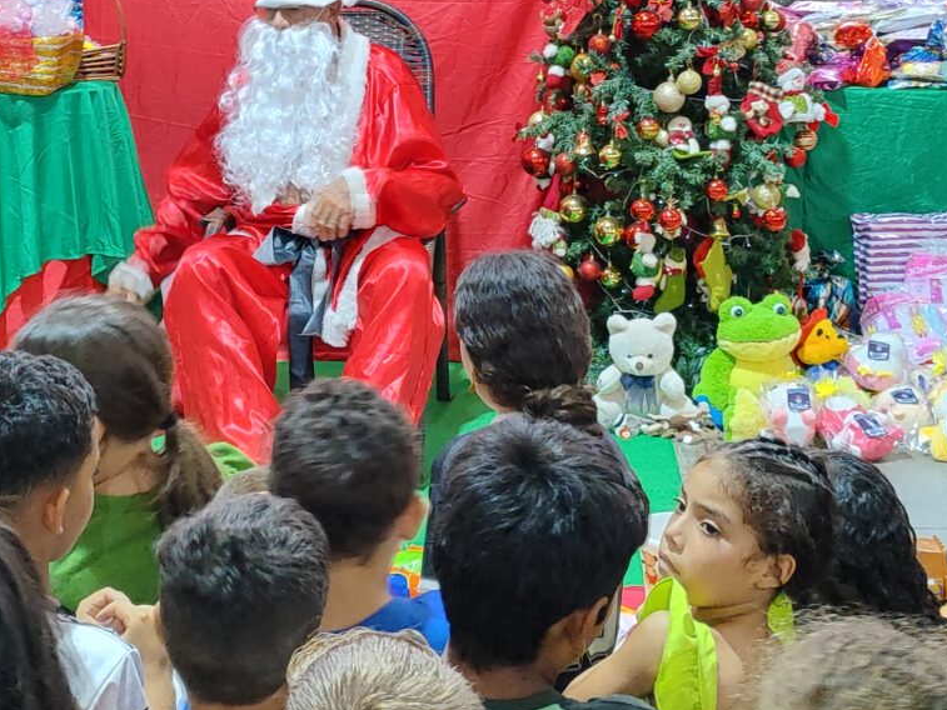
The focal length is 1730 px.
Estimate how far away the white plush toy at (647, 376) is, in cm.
510.5
